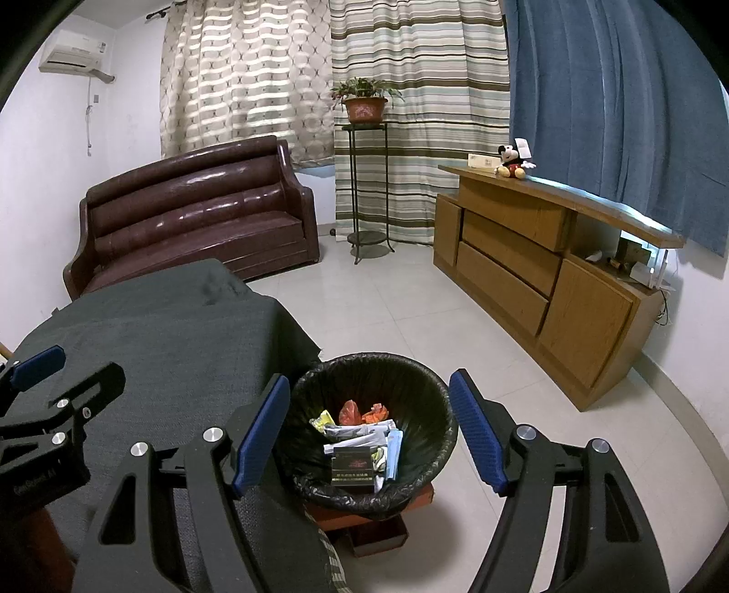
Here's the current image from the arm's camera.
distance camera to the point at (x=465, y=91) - 137.7 cm
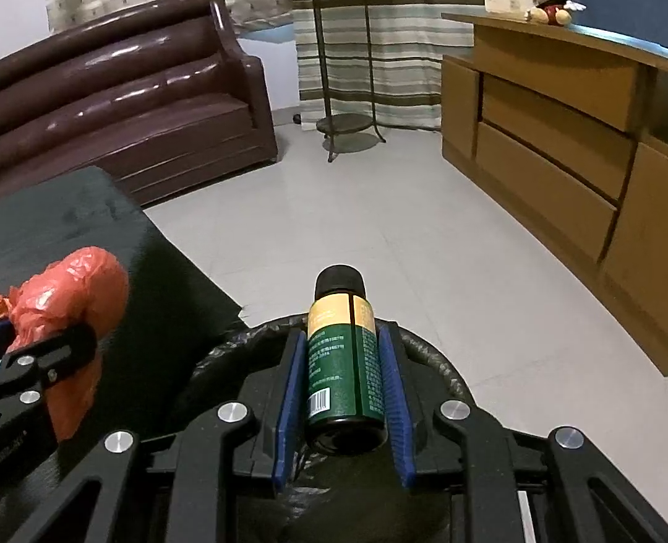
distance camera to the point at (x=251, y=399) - 8.8 cm
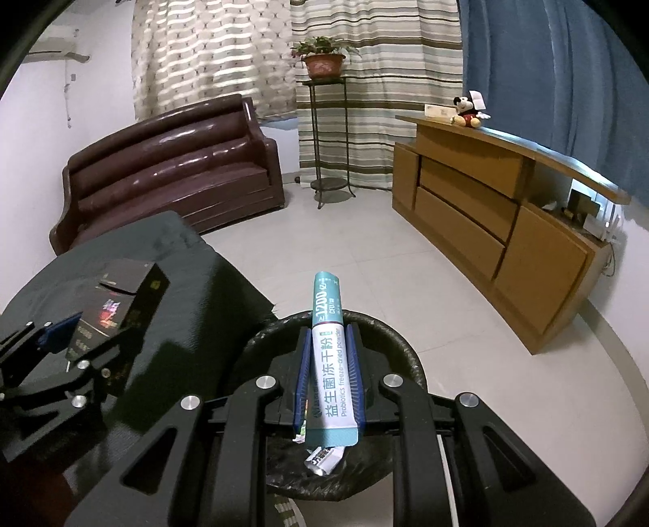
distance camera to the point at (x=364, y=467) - 18.6 cm
